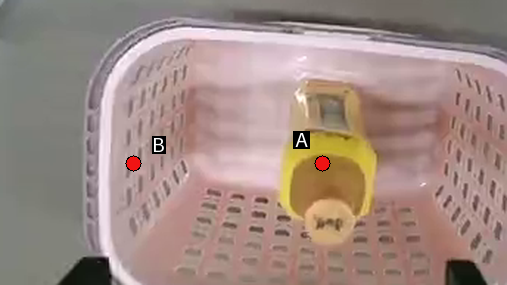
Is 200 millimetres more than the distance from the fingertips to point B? no
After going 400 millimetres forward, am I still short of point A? no
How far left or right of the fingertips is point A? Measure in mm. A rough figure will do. 11 millimetres right
